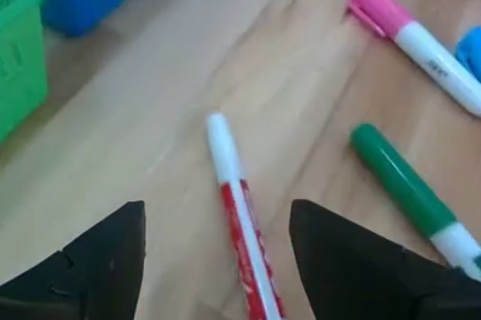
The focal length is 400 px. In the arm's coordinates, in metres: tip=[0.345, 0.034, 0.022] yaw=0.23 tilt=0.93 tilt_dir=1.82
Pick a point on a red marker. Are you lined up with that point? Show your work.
Red marker: at (243, 227)
Going straight down, the gripper lands at: (218, 257)
Error right in the image: about 0.009 m
Error up in the image: about 0.007 m
Image right, in the arm's axes = (cos(yaw), sin(yaw)) = (cos(0.23), sin(0.23)) = (0.974, 0.228)
Image up, in the arm's axes = (-sin(yaw), cos(yaw)) = (-0.228, 0.974)
Move = error right * image right + error up * image up = 0.009 * (0.974, 0.228) + 0.007 * (-0.228, 0.974) = (0.007, 0.009) m
New position = tip + move = (0.345, 0.034) + (0.007, 0.009) = (0.352, 0.043) m
Distance to move = sqrt(0.007^2 + 0.009^2) = 0.011 m
Lined up (within 0.02 m)? 0.011 < 0.02, so yes
